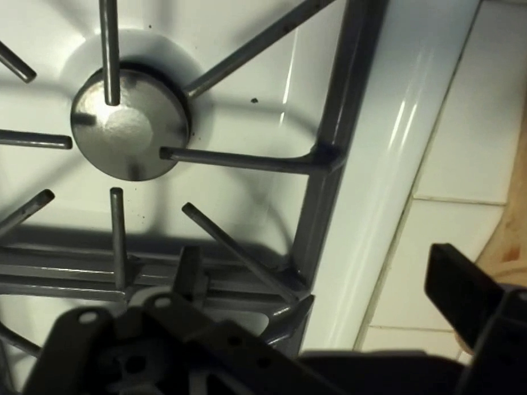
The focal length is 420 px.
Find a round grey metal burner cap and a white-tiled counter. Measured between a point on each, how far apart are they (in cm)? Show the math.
Round grey metal burner cap: pixel (134, 134), depth ≈ 25.0 cm
White-tiled counter: pixel (470, 131), depth ≈ 24.8 cm
Gap across the image ≈ 20.0 cm
Depth gap = 25.0 - 24.8 = 0.2 cm
Distance = √(gap across the image² + depth gap²) = √(20.0² + 0.2²) = 20.0 cm
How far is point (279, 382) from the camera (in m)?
0.078
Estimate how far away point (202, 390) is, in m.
0.097
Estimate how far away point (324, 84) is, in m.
0.258
